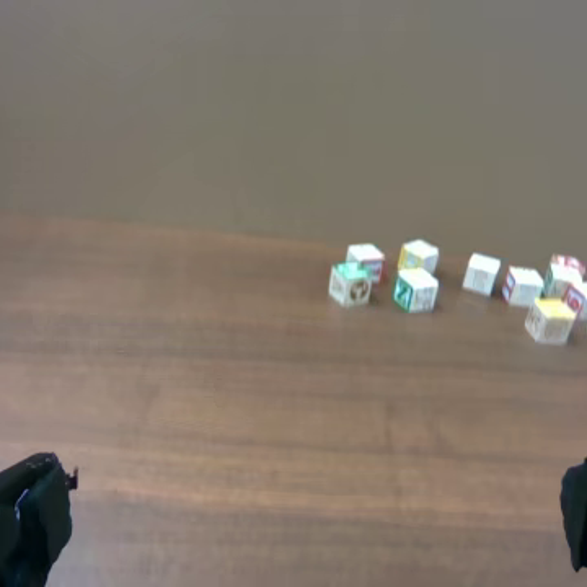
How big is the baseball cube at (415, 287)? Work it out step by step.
Physical size ≈ 4.1 cm
Opposite edges: (415, 269), (415, 312)
Apparent size = 312 − 269 = 43 px
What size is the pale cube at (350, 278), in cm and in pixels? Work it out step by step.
Physical size ≈ 4.0 cm
Opposite edges: (350, 263), (350, 305)
Apparent size = 305 − 263 = 42 px
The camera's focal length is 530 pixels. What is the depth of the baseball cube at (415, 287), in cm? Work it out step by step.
Depth = focal length × physical size ÷ apparent size = 530 × 4.1 ÷ 43 = 50.5 cm
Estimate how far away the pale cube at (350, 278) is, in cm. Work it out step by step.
Depth = focal length × physical size ÷ apparent size = 530 × 4.0 ÷ 42 = 50.5 cm
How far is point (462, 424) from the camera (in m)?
0.378
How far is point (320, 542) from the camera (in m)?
0.282
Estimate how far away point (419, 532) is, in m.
0.295
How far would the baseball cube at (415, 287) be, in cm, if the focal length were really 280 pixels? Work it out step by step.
Depth = focal length × physical size ÷ apparent size = 280 × 4.1 ÷ 43 = 26.7 cm
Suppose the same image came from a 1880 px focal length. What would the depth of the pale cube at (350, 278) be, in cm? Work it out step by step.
Depth = focal length × physical size ÷ apparent size = 1880 × 4.0 ÷ 42 = 179.0 cm
